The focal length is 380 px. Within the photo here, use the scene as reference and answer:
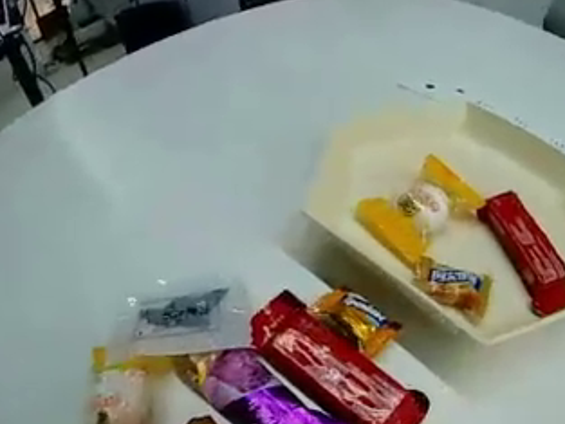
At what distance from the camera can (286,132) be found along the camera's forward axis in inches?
12.63

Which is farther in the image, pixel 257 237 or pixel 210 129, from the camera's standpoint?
pixel 210 129

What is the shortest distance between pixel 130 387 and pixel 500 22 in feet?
2.89

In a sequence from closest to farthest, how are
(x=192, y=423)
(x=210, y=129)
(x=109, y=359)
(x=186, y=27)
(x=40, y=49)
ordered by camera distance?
(x=192, y=423) → (x=109, y=359) → (x=210, y=129) → (x=186, y=27) → (x=40, y=49)

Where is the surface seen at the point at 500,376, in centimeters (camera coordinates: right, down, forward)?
(11.1, 7.5, 15.3)

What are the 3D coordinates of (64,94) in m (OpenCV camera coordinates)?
(-0.332, -0.202, 0.508)

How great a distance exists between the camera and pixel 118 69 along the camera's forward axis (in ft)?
1.75

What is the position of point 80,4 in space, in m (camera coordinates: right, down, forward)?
(-2.124, -2.452, 3.347)

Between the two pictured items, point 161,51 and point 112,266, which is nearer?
point 112,266

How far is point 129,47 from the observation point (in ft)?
7.57

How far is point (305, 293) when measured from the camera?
200mm

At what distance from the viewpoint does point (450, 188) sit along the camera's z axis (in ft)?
0.73

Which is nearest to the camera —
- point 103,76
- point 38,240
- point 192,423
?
point 192,423

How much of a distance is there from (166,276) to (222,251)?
0.04 m

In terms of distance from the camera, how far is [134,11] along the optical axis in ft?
7.12

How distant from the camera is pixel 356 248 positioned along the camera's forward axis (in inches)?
7.00

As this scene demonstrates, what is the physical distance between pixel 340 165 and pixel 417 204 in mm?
57

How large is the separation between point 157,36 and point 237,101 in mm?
2351

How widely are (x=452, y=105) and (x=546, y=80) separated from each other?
282 millimetres

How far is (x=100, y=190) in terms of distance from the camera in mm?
294

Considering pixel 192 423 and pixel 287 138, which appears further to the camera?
pixel 287 138

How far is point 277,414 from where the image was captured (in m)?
0.14

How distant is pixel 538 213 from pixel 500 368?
12.8 cm
